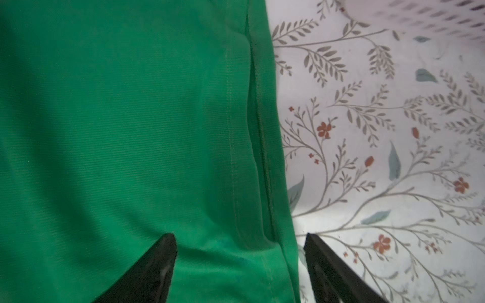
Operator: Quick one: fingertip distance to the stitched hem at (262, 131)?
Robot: 7.7 centimetres
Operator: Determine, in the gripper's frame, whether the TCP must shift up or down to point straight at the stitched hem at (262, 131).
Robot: up
